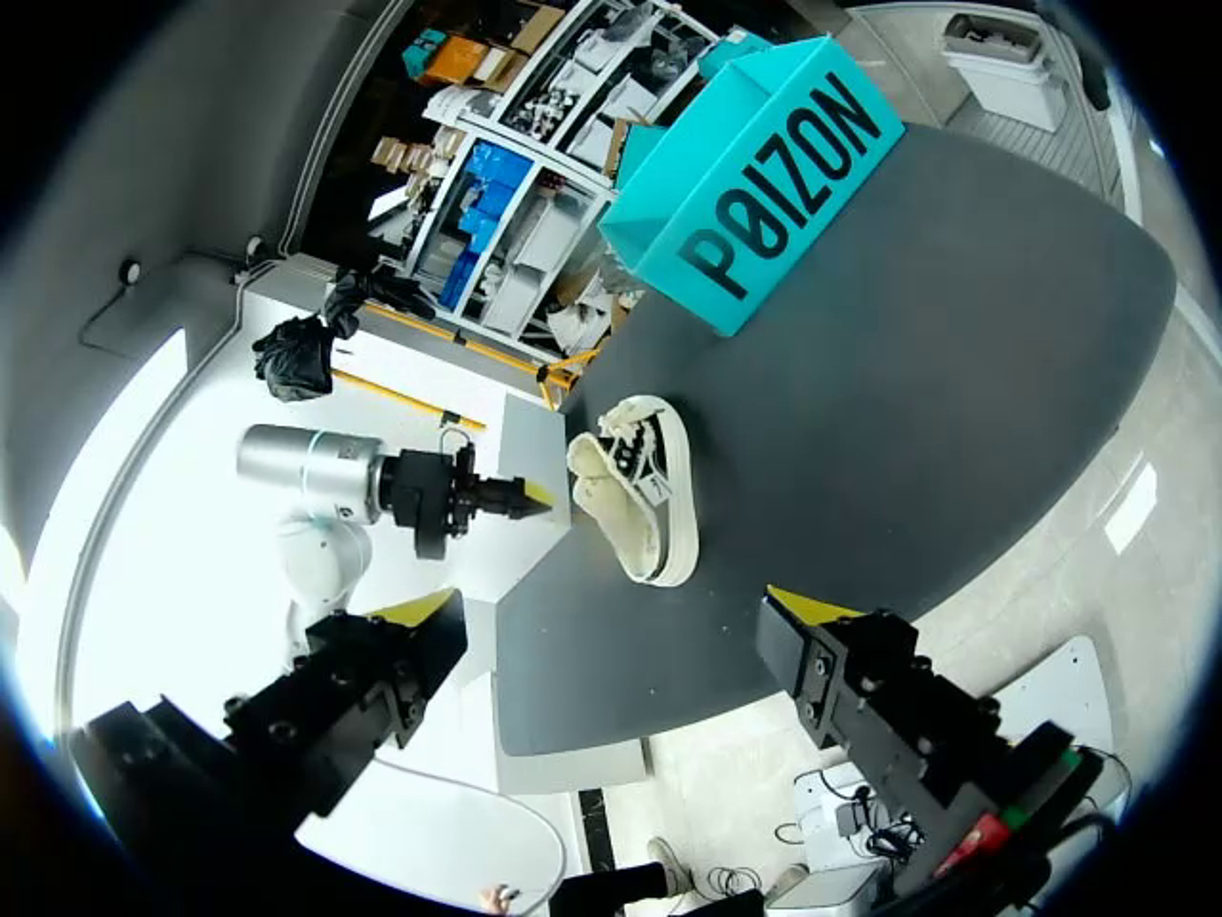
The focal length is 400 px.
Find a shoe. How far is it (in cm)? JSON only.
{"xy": [636, 488], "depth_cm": 42.0}
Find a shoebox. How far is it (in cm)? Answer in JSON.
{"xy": [764, 180], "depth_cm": 32.9}
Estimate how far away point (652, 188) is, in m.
0.560
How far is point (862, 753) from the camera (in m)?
0.046
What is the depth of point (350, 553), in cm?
38.4
